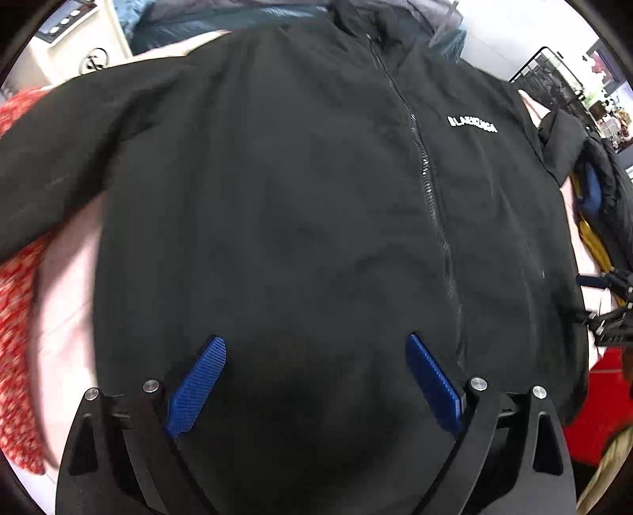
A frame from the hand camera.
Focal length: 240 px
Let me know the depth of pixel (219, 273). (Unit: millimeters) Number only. 164
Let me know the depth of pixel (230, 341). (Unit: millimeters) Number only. 154
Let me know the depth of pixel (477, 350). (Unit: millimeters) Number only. 161
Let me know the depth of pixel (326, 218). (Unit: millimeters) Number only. 178
